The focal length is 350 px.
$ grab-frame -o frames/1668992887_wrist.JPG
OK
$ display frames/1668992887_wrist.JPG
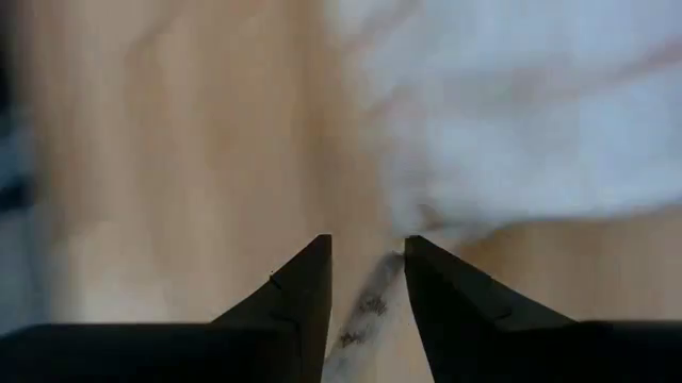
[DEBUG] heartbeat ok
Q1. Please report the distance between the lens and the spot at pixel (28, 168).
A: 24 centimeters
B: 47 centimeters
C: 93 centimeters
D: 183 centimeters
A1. A

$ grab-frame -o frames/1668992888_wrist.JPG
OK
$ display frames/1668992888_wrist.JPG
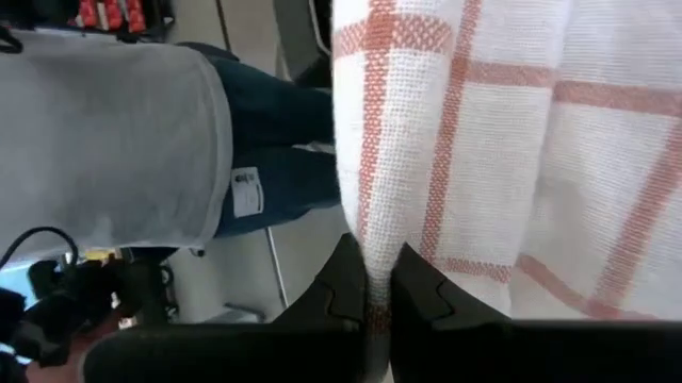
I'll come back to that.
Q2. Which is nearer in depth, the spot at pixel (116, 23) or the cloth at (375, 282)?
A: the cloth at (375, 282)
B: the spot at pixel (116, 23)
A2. A

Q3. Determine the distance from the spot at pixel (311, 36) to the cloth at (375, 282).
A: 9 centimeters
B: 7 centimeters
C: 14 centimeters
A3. A

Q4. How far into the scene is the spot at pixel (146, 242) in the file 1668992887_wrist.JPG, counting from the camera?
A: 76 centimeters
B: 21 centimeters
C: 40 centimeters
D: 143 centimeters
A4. B

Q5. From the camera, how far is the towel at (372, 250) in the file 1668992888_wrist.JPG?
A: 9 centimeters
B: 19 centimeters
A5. A

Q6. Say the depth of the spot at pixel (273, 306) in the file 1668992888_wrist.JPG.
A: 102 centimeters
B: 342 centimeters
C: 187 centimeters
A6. C

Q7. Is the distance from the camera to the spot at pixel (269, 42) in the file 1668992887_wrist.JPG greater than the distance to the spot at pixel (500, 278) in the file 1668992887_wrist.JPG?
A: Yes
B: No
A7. A

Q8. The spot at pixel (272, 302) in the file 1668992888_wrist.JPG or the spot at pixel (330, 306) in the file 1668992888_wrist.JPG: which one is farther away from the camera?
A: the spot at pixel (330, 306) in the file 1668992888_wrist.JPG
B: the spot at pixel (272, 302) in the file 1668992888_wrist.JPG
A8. B

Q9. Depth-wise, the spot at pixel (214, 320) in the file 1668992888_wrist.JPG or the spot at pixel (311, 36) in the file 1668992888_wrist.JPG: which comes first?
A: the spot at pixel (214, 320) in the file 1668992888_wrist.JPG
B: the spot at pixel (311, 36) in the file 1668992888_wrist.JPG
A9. B

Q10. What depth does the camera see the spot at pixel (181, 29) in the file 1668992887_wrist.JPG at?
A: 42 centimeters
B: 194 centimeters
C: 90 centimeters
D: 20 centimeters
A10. D

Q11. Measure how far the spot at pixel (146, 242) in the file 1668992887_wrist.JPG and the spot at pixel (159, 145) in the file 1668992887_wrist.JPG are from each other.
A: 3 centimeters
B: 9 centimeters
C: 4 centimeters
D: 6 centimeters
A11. D

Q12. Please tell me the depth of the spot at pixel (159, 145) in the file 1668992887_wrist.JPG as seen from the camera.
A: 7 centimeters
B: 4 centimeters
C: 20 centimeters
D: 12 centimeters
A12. C

